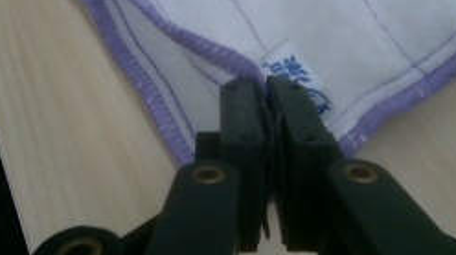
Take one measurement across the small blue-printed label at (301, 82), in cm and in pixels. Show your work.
Actual size ≈ 2.7 cm
Edges: (271, 52), (329, 110)
Size in the image = √((329 − 271)² + (110 − 52)²) = 82 px
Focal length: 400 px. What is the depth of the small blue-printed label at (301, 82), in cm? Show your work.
Distance = focal length × actual size ÷ size in the image = 400 × 2.7 ÷ 82 = 13.2 cm
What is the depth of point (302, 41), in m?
0.134
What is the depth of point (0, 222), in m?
0.206
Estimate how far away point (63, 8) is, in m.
0.158
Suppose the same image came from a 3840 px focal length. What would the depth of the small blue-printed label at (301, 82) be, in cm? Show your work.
Distance = focal length × actual size ÷ size in the image = 3840 × 2.7 ÷ 82 = 126.4 cm
